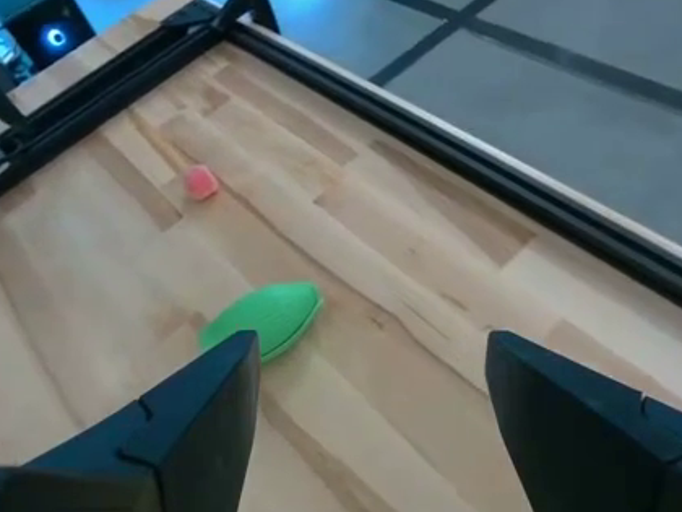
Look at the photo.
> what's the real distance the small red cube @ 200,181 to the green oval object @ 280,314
Roughly 18.9 cm
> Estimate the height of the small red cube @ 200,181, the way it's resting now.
Roughly 1.7 cm
